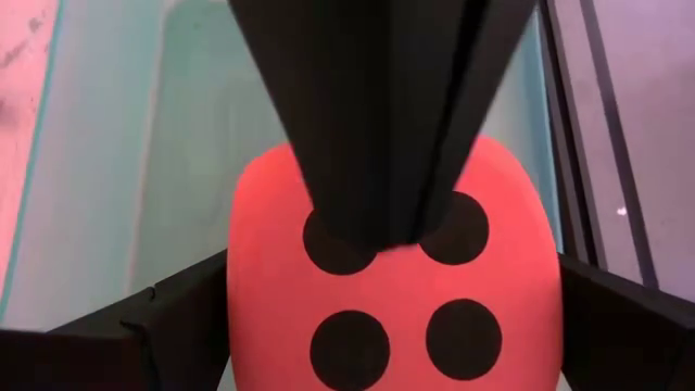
Question: How far are the gripper fingertips from the orange die seen at [391, 304]?
Answer: 0.9 inches

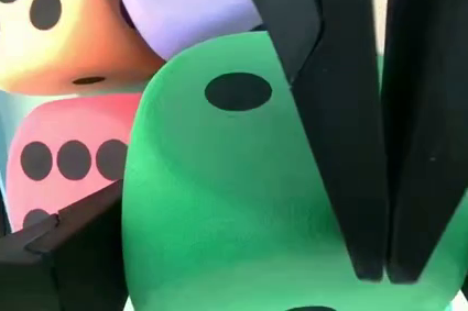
Question: How far are the gripper fingertips from the rounded foam orange die seen at [21, 14]?
Answer: 5.1 inches

